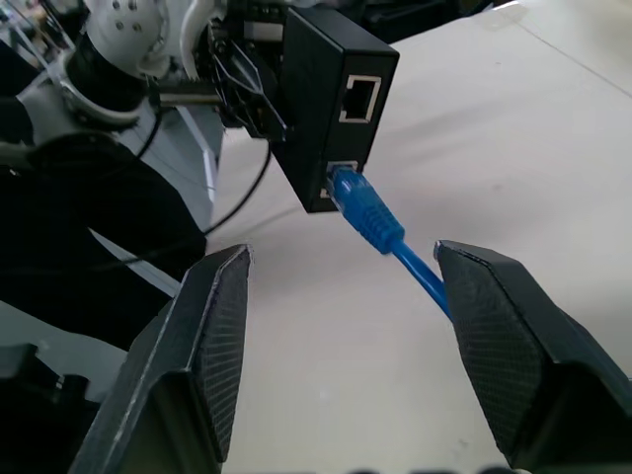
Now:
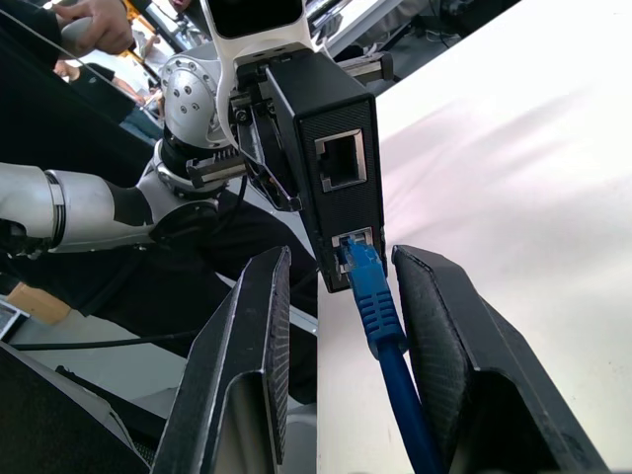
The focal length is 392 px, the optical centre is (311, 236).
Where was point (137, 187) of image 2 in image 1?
[19, 99]
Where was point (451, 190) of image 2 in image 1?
hidden
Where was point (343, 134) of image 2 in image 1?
moved
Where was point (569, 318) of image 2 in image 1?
hidden
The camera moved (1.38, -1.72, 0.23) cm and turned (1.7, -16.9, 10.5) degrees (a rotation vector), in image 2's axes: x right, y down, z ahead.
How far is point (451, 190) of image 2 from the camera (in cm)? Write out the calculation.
Same point in image 1: hidden, so can't triangulate
Estimated depth ≈ 32.3 cm
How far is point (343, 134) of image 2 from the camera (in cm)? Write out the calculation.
Same point in image 1: it moved, so can't triangulate
Estimated depth ≈ 10.3 cm
